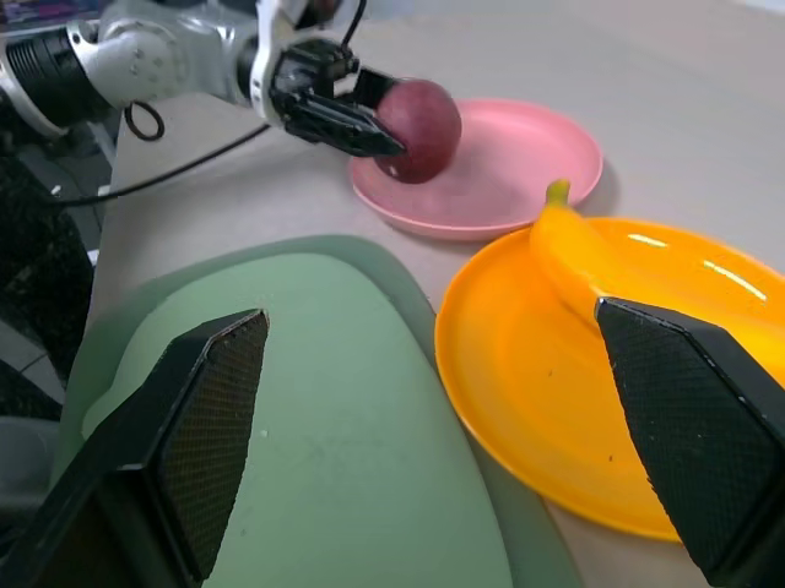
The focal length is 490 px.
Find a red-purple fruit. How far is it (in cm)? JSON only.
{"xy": [418, 110], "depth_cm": 31.1}
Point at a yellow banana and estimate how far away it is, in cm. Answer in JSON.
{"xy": [579, 262], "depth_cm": 26.7}
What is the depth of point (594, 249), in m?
0.271
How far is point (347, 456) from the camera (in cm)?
23.4
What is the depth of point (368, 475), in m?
0.225
